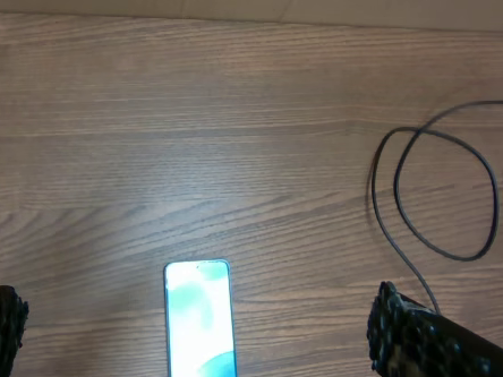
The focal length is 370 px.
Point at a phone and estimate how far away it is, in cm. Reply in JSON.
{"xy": [198, 310], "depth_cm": 42.3}
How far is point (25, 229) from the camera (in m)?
0.41
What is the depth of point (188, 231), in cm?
44.7
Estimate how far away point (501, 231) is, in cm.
53.8
